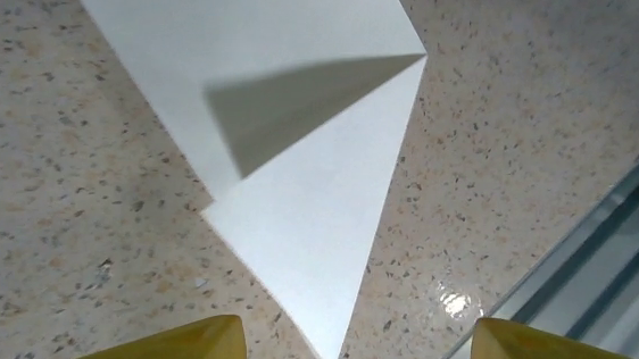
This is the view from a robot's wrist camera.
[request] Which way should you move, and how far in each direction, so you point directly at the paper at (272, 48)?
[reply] 31mm to the left; 43mm up
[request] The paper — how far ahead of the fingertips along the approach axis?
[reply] approx. 91mm
